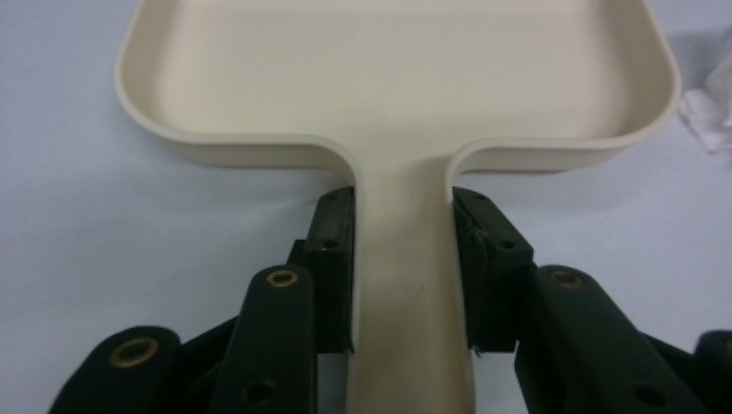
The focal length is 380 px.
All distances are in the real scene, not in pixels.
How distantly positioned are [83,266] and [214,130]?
0.185 feet

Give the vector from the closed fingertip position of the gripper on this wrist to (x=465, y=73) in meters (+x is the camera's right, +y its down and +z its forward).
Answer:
(0.024, -0.052, 0.011)

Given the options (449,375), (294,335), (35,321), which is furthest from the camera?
(35,321)

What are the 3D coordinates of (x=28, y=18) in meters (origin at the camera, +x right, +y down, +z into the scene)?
(-0.127, -0.071, 0.140)

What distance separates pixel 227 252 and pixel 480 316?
0.070m

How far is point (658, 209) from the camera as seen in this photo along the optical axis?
12.5 centimetres

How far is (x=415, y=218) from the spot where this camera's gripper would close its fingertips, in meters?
0.015

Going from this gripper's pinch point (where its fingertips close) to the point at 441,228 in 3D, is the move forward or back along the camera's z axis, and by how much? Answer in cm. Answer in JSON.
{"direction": "back", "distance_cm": 1.8}

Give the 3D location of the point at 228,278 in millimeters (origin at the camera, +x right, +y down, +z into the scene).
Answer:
(-39, 20, 106)

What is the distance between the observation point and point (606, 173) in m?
0.127

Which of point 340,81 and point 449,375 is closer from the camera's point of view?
point 449,375

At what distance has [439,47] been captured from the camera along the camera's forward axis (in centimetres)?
13.1

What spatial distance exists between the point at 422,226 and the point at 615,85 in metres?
0.079

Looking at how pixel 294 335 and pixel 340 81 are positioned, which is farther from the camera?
pixel 340 81

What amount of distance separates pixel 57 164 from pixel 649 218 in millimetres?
192

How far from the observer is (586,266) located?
0.113 meters

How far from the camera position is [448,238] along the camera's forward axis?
91 millimetres

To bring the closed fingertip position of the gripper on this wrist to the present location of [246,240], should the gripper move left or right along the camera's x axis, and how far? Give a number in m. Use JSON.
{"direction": "left", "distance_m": 0.040}

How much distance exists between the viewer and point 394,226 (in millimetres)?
98

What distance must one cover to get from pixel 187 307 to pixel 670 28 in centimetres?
21.0

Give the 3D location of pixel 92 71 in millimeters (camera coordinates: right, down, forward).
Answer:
(-87, -43, 119)

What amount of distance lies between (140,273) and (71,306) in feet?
0.066

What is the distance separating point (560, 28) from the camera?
0.131 meters

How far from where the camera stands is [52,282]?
10.9cm

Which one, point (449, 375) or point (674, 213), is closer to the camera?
point (449, 375)

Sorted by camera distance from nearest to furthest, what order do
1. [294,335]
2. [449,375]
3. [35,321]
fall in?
[294,335] → [449,375] → [35,321]

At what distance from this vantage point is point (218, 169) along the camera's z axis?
10.2 centimetres
